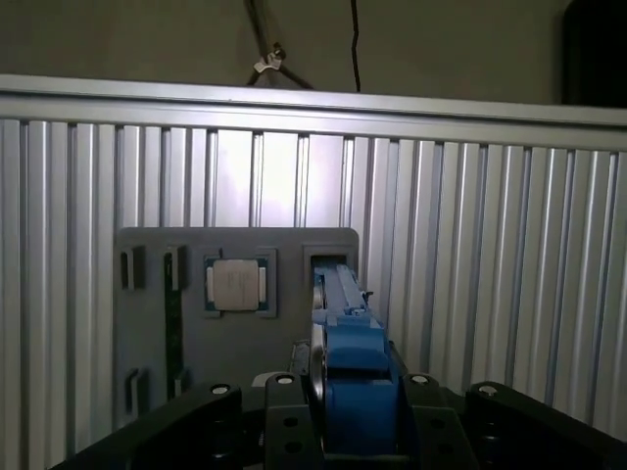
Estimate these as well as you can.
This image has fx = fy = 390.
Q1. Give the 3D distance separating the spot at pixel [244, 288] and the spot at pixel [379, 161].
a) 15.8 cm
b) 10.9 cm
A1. a

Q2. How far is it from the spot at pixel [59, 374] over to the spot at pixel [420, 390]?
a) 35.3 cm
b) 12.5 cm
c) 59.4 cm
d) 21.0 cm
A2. a

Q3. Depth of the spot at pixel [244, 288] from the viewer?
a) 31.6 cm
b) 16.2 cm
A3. a

